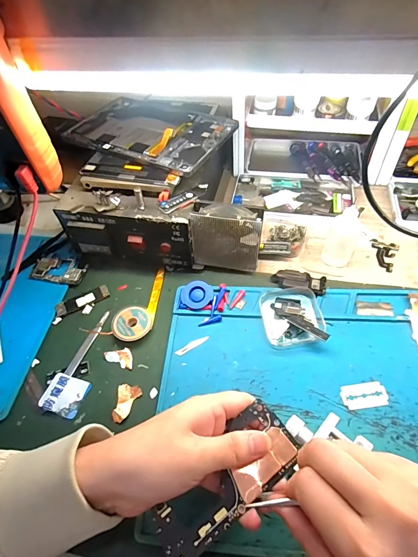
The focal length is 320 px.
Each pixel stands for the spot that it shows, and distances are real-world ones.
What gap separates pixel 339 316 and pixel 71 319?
314mm

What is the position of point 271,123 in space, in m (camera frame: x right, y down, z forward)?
(0.091, -0.225, 0.471)

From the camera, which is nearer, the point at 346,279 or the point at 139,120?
the point at 346,279

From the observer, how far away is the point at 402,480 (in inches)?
6.96

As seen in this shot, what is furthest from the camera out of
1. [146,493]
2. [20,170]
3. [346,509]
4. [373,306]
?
[373,306]

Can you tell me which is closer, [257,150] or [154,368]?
[154,368]

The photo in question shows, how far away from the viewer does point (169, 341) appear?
0.360 m

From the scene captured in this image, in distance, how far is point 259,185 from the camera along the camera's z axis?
1.729ft

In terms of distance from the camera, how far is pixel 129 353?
0.356 metres

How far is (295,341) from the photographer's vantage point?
35.1 cm

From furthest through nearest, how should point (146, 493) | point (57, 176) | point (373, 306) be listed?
point (373, 306), point (57, 176), point (146, 493)

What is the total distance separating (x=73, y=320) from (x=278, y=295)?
24.6cm

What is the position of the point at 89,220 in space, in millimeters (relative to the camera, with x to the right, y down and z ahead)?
(-141, -69, 385)

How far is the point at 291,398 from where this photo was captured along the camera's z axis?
0.315 metres

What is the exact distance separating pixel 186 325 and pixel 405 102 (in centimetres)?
38.7

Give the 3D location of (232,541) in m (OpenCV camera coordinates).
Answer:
(0.018, 0.202, 0.249)

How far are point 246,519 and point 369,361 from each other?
0.630 feet

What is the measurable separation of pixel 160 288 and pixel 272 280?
0.142 metres

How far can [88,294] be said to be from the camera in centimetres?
40.6

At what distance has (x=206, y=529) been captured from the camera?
231 millimetres

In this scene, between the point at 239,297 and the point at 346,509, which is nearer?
the point at 346,509

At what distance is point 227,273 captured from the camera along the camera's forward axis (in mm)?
420

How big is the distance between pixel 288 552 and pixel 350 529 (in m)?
0.109
